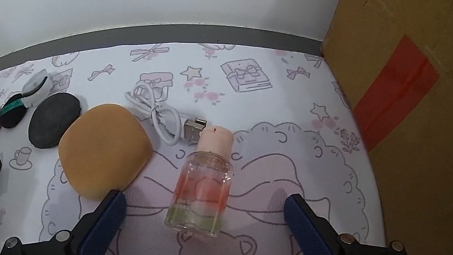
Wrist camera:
1. Which sits closer to the frame's left border: the round sponge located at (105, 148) or the small bottle located at (204, 184)?
the round sponge
2. To shift a zoomed-in viewing window from the small bottle located at (204, 184) over to the round compact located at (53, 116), would the window move left or right?
left
3. Moving sideways, through which edge could the round compact leave the frame only after the longer trip: left or right?
right
4. Which half of the frame is the worse place to drop a tool that must not touch the round sponge, right or left?
left
